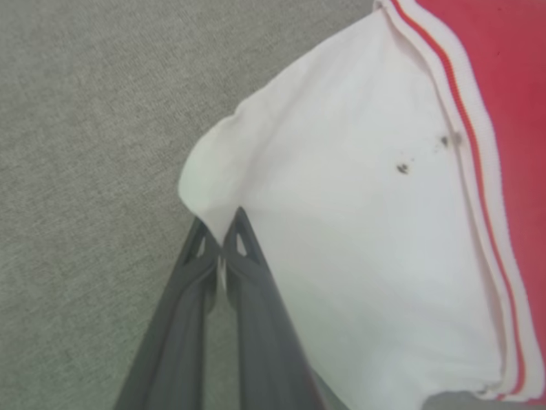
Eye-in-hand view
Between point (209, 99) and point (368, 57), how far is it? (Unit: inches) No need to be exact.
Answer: 3 in
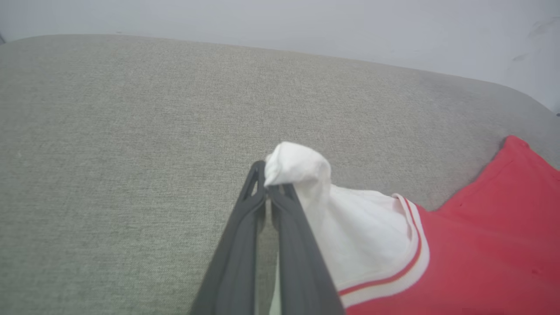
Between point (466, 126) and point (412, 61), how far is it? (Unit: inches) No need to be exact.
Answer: 15 in
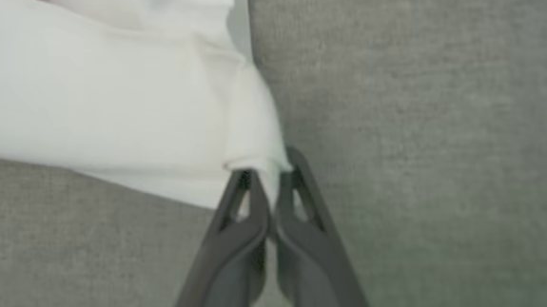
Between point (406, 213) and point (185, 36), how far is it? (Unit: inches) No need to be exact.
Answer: 3 in
